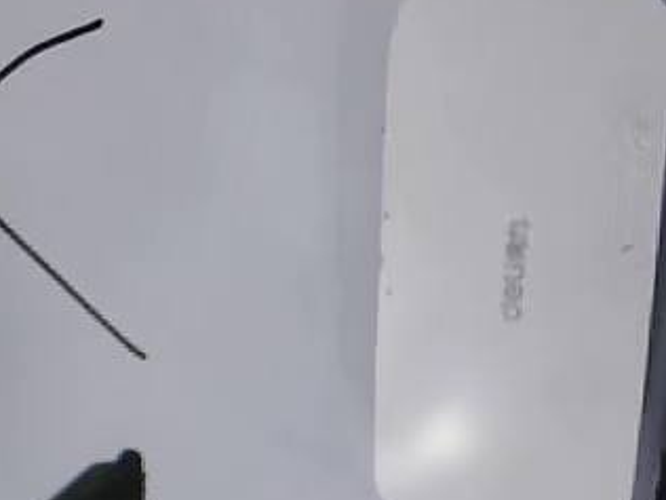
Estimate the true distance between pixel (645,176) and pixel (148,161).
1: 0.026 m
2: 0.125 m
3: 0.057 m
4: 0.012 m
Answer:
2
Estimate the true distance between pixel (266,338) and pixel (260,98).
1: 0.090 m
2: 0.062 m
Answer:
2
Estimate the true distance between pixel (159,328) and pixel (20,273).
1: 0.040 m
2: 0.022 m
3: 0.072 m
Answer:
1
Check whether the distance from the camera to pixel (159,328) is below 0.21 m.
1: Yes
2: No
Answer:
2
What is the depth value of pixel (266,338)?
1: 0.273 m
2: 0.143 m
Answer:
1
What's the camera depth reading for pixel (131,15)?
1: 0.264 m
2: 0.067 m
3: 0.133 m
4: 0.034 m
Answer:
1
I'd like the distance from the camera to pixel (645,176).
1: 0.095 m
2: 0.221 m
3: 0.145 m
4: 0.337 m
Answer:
2
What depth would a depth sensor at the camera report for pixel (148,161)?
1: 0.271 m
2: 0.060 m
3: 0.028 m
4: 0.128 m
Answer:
1
